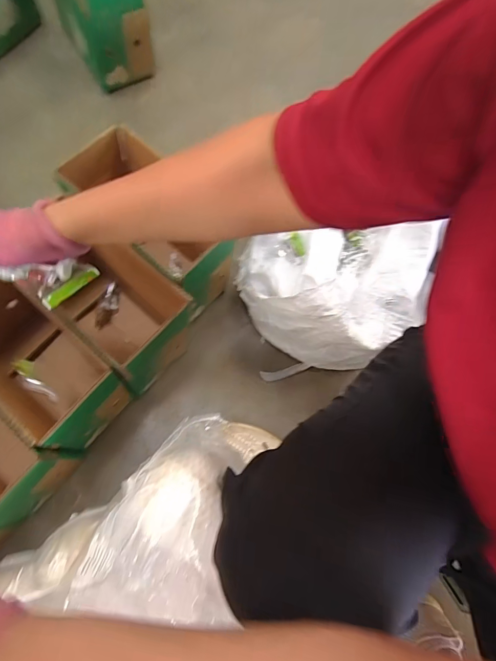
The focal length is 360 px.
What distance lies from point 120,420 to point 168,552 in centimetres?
32.9

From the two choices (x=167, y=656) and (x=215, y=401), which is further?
(x=215, y=401)

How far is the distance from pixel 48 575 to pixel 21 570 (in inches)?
1.87

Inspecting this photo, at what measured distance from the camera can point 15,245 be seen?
12.76 inches

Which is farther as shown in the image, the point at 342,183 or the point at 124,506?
the point at 124,506

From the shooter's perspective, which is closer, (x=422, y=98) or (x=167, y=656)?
(x=167, y=656)

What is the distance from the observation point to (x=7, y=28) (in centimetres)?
83.4

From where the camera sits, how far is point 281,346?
2.325 ft

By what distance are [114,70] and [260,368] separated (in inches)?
29.90

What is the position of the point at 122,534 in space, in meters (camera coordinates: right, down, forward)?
(-0.158, 0.255, 0.407)

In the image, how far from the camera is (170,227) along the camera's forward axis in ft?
1.07

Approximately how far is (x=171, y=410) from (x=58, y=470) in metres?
0.22

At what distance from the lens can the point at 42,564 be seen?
1.511 feet

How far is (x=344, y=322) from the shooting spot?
0.59 meters

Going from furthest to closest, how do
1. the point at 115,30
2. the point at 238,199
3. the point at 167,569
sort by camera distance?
the point at 115,30
the point at 167,569
the point at 238,199

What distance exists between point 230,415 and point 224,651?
503mm

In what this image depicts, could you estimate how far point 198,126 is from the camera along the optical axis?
89.0 cm

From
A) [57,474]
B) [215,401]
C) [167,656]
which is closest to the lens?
[167,656]

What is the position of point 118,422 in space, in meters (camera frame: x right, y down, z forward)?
(-0.255, 0.182, 0.656)

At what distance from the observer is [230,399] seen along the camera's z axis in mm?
680

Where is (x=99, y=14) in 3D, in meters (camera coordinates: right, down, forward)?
(-0.296, -0.612, 0.721)

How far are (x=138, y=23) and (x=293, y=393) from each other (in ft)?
2.68

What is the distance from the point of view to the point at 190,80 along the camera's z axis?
0.86 metres
